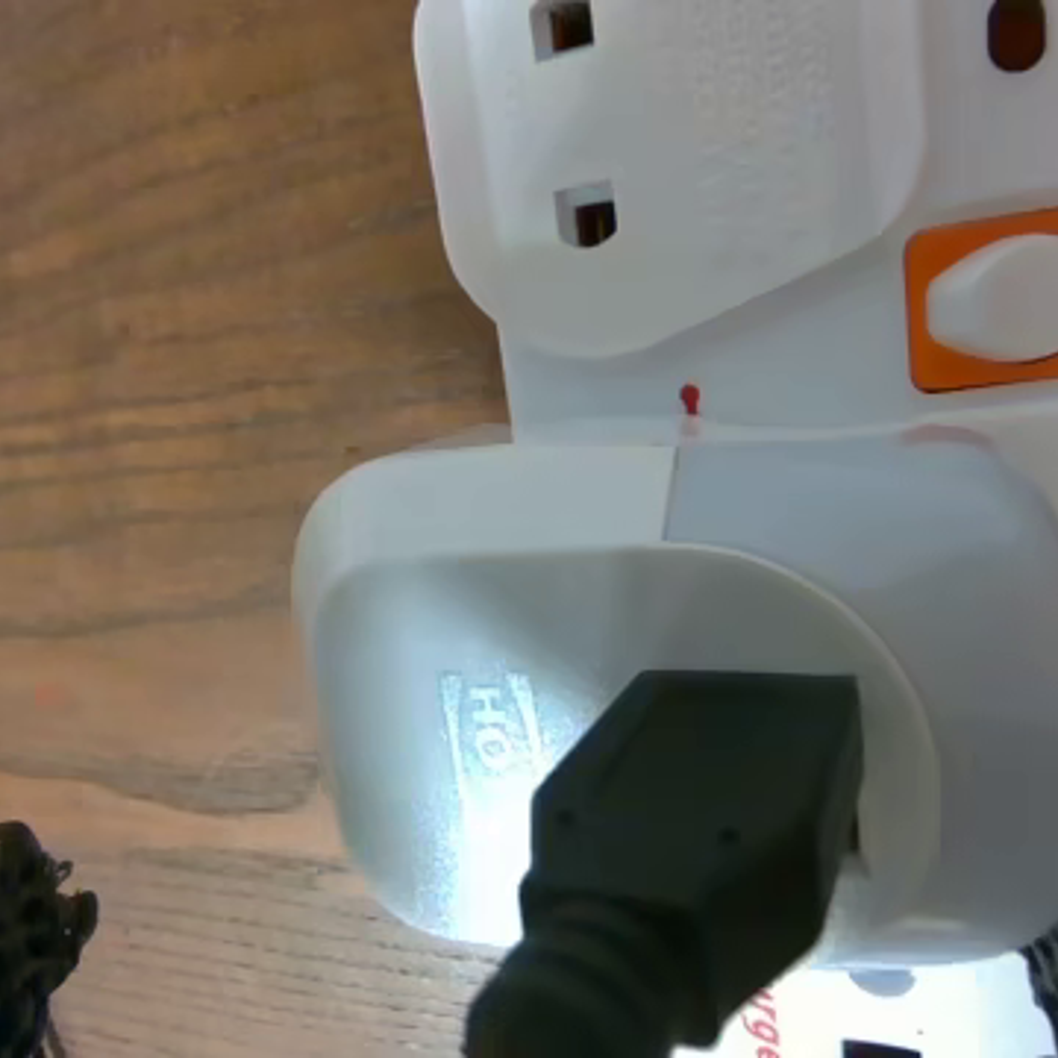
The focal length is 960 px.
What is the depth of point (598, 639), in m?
0.075
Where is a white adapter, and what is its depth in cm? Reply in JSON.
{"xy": [800, 603], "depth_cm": 6.8}
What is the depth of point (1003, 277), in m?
0.087
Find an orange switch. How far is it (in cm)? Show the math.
Pixel: (1027, 295)
Endpoints: (1017, 215), (1037, 378)
Apparent span = √((1037 − 1017)² + (378 − 215)²) = 164 px
Real span ≈ 1.5 cm
Depth = focal length × real span ÷ apparent span = 960 × 1.5 ÷ 164 = 8.8 cm
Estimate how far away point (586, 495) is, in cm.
7.7
